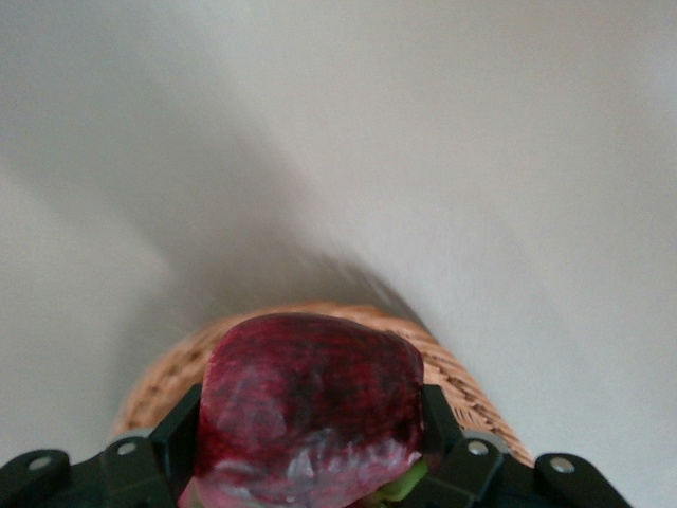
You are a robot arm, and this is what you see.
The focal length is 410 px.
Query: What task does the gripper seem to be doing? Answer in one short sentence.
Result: It seems to be picking up a dark red item from a wicker basket or placing it there.
Query: Using depth, how far is the point at [494, 284] from the spot at pixel [307, 391]? Tell me briefly.
Result: About 8.9in, straight-line.
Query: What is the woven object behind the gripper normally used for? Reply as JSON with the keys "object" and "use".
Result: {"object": "wicker basket", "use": "holding or carrying things such as food"}
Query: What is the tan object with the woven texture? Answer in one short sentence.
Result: It looks like a wicker basket.
